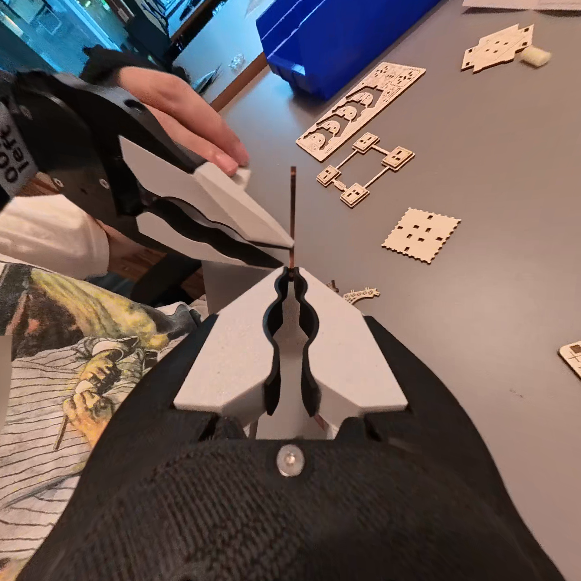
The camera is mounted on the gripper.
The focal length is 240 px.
Q: Distance of the punched sheet near x=361, y=110 relative to the square plate near x=421, y=234?
A: approximately 237 millimeters
Q: Estimate the camera's range to the punched sheet near x=361, y=110.
A: approximately 340 millimeters
Q: i need the depth for the grey table near x=471, y=314
A: approximately 175 millimeters
Q: How far off is point x=112, y=419 from whoever took this picture?
A: approximately 61 millimeters
Q: Point x=131, y=0 is how far from the camera?
A: approximately 3651 millimeters
